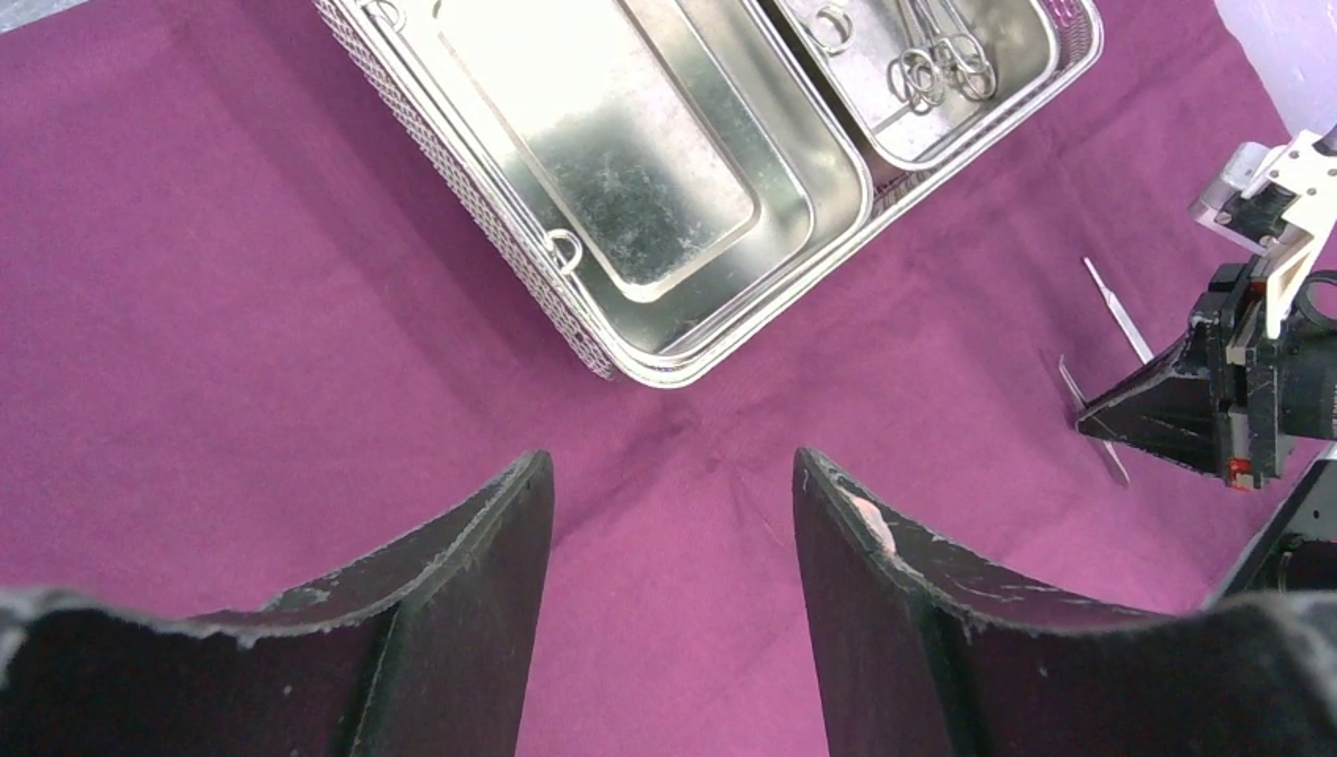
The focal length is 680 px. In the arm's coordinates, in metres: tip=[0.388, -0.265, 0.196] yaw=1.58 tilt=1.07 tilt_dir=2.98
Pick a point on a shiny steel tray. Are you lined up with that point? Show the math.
Shiny steel tray: at (633, 137)
Spot straight below the gripper: (560, 481)
Offset right in the picture ≈ 0.031 m
Offset up in the picture ≈ 0.172 m
Picture right, in the arm's axes = (cos(yaw), sin(yaw)) = (cos(1.58), sin(1.58)) = (-0.009, 1.000)
Picture up, in the arm's axes = (-sin(yaw), cos(yaw)) = (-1.000, -0.009)
Move = offset right × picture right + offset up × picture up = 0.031 × (-0.009, 1.000) + 0.172 × (-1.000, -0.009) = (-0.172, 0.029) m
Target = tip + move = (0.388, -0.265) + (-0.172, 0.029) = (0.216, -0.236) m
Distance to move = √((-0.172)² + 0.029²) = 0.174 m
Lined up (within 0.02 m)? 0.174 ≥ 0.02, so no
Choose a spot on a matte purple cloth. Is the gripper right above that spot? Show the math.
Matte purple cloth: at (286, 355)
Spot straight below the gripper: (560, 481)
Offset right in the picture ≈ -0.119 m
Offset up in the picture ≈ 0.053 m
Picture right, in the arm's axes = (cos(yaw), sin(yaw)) = (cos(1.58), sin(1.58)) = (-0.009, 1.000)
Picture up, in the arm's axes = (-sin(yaw), cos(yaw)) = (-1.000, -0.009)
Move = offset right × picture right + offset up × picture up = -0.119 × (-0.009, 1.000) + 0.053 × (-1.000, -0.009) = (-0.052, -0.119) m
Target = tip + move = (0.388, -0.265) + (-0.052, -0.119) = (0.336, -0.384) m
Distance to move = √((-0.052)² + (-0.119)²) = 0.130 m
Lined up (within 0.02 m)? 0.130 ≥ 0.02, so no
